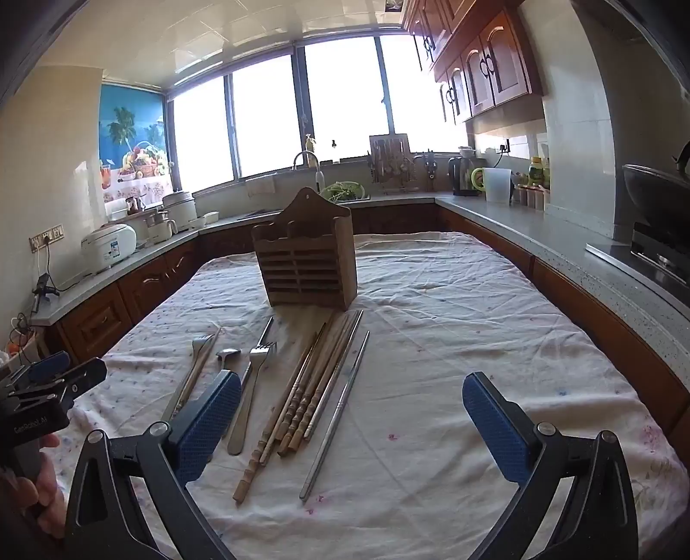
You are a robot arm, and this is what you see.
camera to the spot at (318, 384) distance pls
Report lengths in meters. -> 0.26
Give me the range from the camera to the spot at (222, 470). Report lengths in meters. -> 0.17
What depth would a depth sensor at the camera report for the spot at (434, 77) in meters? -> 1.37
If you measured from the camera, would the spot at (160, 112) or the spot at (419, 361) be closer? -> spot at (419, 361)
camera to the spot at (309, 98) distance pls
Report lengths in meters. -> 1.68
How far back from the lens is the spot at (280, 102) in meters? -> 1.71
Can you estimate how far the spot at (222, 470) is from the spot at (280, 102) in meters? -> 2.38
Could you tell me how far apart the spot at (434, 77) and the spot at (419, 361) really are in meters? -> 2.06
